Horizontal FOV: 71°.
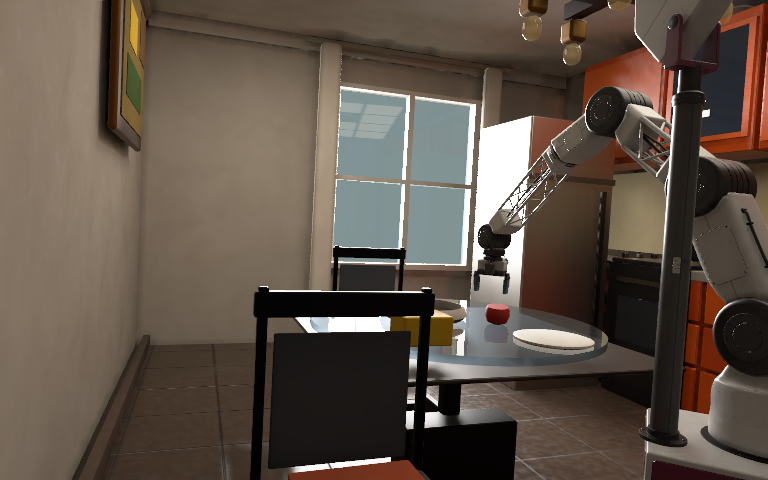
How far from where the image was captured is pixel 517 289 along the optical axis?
362.8cm

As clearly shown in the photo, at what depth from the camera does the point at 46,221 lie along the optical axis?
5.470 ft

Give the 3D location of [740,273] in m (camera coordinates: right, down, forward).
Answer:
(0.726, 0.068, 1.095)

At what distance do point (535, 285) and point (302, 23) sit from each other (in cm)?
269.7

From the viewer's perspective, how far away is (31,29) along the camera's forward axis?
1453 millimetres

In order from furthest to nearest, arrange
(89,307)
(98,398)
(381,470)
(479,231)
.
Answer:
(98,398)
(89,307)
(479,231)
(381,470)

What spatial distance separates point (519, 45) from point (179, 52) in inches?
108.96

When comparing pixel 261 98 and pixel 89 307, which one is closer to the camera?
pixel 89 307

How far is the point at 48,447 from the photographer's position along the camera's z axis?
179.6 cm

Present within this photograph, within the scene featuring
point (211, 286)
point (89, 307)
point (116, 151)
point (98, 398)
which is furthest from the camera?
point (211, 286)

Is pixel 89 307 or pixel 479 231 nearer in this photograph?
pixel 479 231

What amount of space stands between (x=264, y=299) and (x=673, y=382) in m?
0.870

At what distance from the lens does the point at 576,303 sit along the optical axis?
3739 mm

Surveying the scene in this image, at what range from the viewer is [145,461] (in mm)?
2352

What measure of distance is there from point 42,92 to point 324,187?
9.642ft

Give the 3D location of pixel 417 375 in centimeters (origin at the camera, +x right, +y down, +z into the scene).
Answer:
(8.4, 33.9, 134.7)

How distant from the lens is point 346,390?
1.299m

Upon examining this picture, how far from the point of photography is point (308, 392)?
126.9cm

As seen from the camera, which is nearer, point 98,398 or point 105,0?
point 105,0

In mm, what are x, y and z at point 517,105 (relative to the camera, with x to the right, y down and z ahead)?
(1306, -1315, 5264)

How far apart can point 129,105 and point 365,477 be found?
7.715ft

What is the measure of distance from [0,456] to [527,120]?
324.1cm

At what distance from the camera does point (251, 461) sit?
1215 mm
